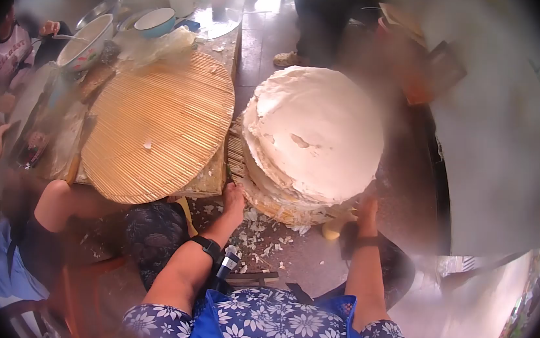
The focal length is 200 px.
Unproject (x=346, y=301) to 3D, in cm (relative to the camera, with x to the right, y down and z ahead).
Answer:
(13.6, 23.7, 28.0)

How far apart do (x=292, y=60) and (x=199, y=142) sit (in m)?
0.919

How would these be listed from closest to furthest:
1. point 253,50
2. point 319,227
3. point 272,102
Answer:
point 272,102 → point 319,227 → point 253,50

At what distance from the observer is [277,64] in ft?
3.386

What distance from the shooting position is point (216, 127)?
388 mm

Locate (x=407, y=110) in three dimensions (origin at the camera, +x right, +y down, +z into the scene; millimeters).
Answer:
(823, -344, 942)

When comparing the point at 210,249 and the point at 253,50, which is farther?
the point at 253,50

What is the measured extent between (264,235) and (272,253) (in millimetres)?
85

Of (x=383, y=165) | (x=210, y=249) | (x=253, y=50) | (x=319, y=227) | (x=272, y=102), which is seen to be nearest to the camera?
(x=210, y=249)

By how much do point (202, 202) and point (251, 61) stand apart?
83.0 cm

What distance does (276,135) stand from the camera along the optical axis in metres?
0.419

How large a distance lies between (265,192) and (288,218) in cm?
9.9

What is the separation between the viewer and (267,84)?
449 mm

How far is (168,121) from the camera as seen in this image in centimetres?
38.2

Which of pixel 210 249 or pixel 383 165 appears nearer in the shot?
pixel 210 249

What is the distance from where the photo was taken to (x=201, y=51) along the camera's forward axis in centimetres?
46.3

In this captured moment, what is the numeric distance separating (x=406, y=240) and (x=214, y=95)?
1104mm

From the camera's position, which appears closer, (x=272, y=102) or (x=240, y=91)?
(x=272, y=102)

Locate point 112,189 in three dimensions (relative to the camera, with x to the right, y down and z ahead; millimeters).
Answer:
(-333, 46, 323)

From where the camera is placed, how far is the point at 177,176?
35.3 cm

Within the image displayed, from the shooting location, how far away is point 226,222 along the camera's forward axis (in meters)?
0.431

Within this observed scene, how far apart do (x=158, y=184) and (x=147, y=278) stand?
199 mm

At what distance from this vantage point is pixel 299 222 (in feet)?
1.803
